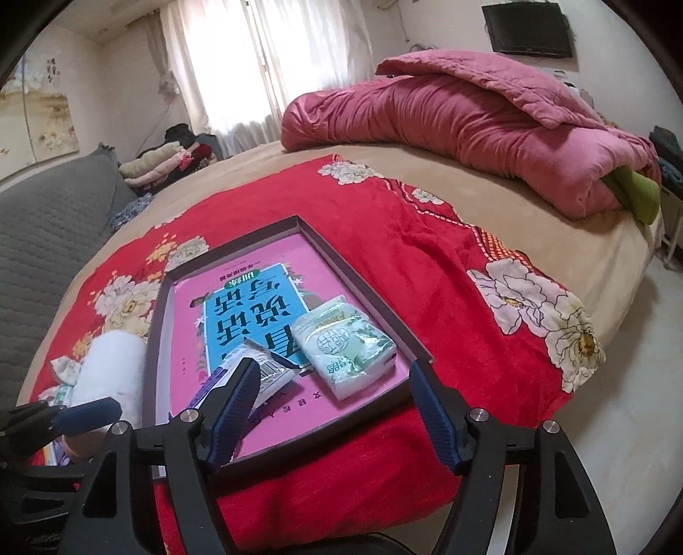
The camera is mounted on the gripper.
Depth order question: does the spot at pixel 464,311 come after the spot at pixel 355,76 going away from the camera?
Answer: no
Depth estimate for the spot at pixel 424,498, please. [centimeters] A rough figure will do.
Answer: 12 cm
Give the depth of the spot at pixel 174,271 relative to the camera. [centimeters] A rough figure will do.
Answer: 34 cm
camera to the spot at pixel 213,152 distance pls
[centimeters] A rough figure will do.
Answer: 218 cm
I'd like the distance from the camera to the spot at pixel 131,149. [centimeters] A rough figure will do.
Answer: 180 cm
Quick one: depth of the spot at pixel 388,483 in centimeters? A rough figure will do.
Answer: 13 cm
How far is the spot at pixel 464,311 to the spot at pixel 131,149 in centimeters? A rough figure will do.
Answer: 314 cm
